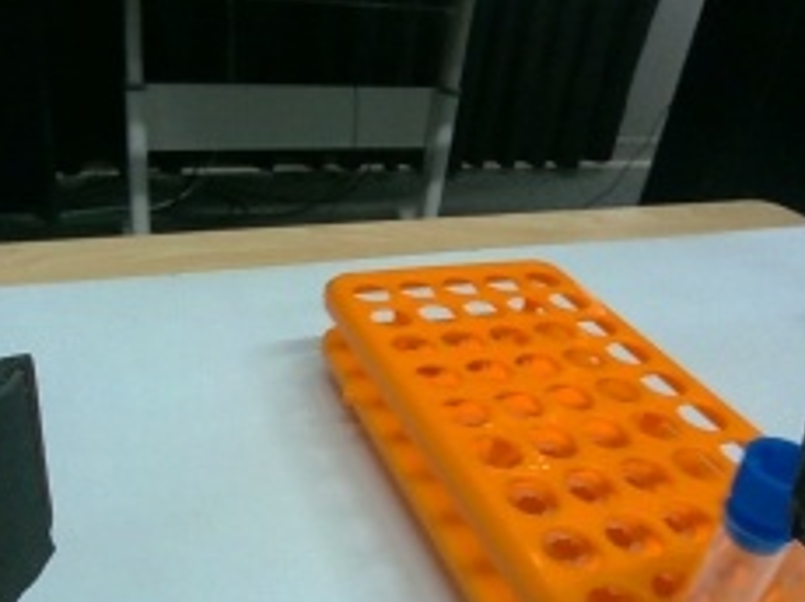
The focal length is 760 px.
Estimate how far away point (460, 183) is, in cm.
244.0
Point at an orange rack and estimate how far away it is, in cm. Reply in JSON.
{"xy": [561, 449], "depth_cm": 27.0}
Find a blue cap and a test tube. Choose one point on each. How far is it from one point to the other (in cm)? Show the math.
Blue cap: at (757, 512), depth ~ 14.5 cm
Test tube: at (740, 561), depth ~ 15.7 cm
Offset in the image plane ~ 1.3 cm
Depth offset = 15.7 - 14.5 = 1.2 cm
Distance = sqrt(offset in the image plane**2 + depth offset**2) = sqrt(1.3**2 + 1.2**2) = 1.8 cm
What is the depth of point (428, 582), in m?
0.266
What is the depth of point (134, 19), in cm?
152.3
